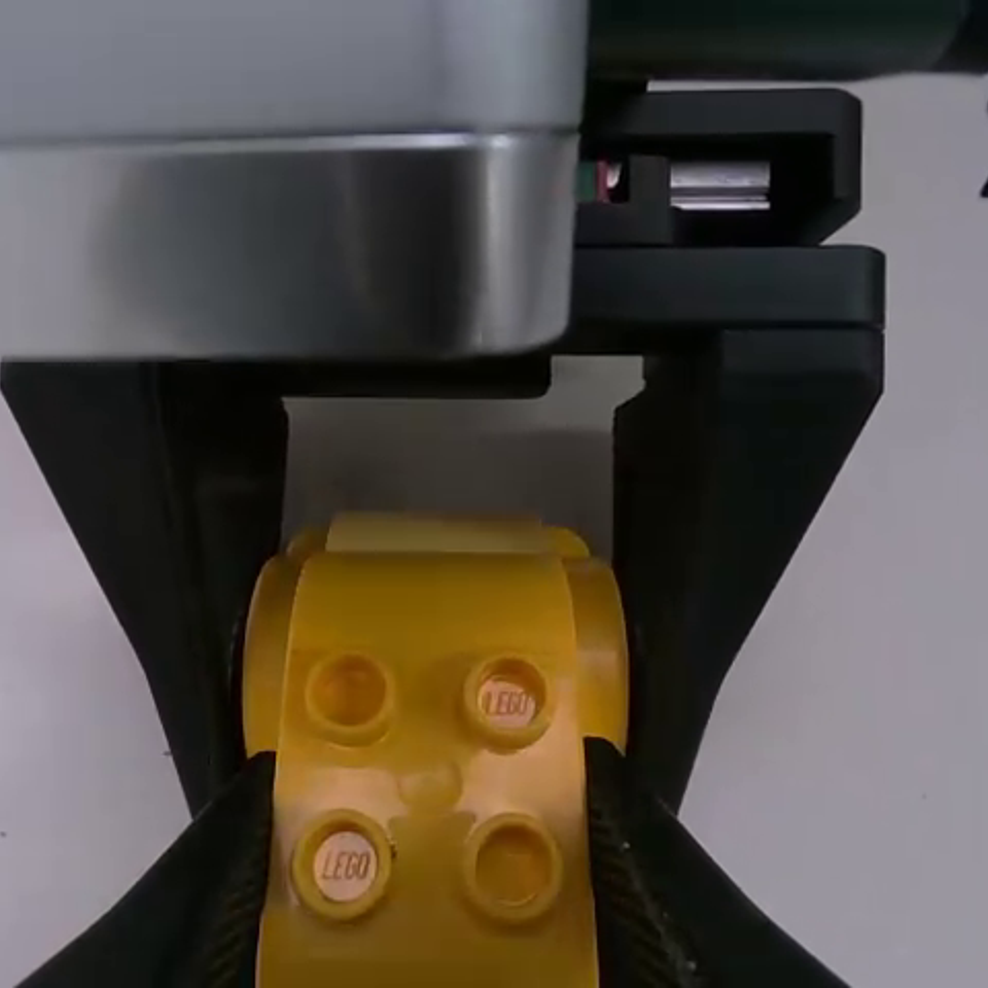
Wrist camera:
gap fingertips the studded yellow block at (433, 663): 18 millimeters
